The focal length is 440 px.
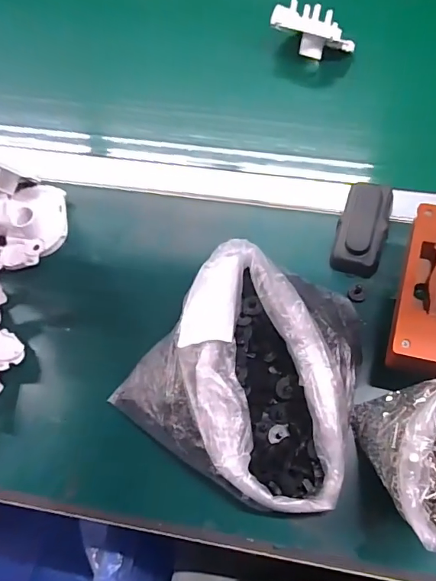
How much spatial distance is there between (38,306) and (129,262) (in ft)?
0.344

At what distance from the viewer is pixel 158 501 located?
0.392 metres

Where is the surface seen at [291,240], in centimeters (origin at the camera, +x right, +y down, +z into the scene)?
(8.3, -5.3, 48.8)

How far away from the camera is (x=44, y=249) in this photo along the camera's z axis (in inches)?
20.80

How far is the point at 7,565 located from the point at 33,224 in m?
0.575

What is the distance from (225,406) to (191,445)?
0.151ft

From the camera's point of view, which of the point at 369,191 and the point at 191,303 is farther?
the point at 369,191

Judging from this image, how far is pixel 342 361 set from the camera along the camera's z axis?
37.6 cm

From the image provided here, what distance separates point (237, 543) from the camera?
0.362 metres

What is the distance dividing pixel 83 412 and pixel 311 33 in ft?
1.687

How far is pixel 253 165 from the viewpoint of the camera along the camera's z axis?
558mm

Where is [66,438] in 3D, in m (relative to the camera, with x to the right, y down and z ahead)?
(-0.138, 0.142, 0.433)

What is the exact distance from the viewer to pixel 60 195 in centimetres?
56.2

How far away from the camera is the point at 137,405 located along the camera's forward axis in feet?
1.359

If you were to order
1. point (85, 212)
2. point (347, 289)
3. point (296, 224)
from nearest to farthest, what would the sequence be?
point (347, 289) → point (296, 224) → point (85, 212)

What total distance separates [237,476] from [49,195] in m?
0.388

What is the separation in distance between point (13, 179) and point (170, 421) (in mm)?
338

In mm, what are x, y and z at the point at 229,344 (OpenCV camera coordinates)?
(12, 49, 391)

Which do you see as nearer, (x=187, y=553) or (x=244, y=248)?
(x=244, y=248)

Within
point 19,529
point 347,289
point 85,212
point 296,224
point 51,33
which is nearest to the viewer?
point 347,289

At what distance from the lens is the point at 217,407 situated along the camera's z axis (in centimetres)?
37.4

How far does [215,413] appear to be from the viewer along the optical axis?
1.225ft

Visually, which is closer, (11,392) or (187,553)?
(11,392)
